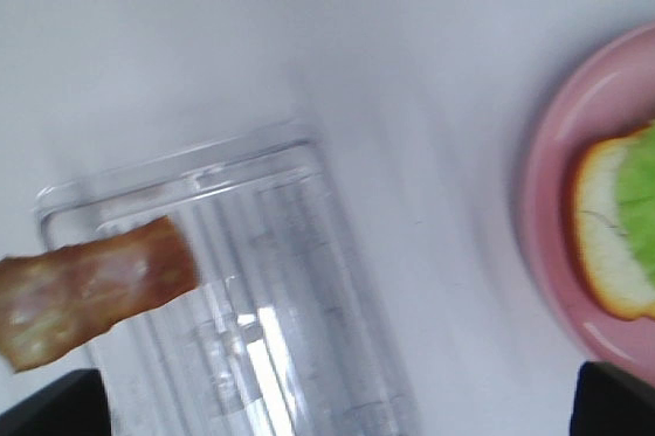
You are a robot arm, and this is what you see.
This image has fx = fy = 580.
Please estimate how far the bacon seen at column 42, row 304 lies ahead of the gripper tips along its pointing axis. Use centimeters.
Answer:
12 cm
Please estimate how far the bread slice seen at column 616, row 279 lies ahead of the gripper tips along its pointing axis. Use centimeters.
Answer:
17 cm
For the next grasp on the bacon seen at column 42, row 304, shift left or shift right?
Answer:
Left
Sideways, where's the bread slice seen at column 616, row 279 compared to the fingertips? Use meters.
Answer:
0.14 m right
